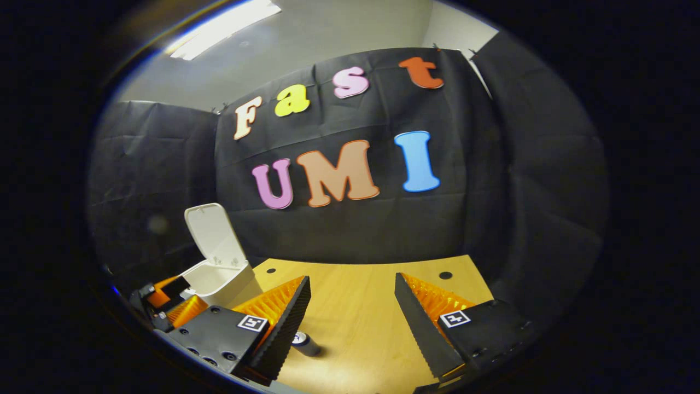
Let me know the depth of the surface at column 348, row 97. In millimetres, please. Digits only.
684
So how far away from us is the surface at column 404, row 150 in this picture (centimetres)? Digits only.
66.7
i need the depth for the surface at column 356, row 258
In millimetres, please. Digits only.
828
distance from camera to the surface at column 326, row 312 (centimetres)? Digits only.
55.1
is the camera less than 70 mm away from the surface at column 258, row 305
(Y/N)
N.
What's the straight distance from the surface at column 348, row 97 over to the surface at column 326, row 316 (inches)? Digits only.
40.9
